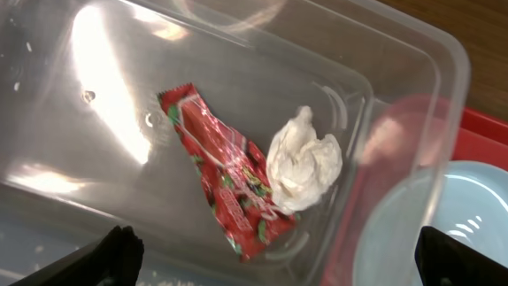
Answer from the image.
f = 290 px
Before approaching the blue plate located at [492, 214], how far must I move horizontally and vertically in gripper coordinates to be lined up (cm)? right: 18.3 centimetres / down: 9.3 centimetres
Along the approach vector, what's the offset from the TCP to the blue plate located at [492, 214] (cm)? 12.1 centimetres
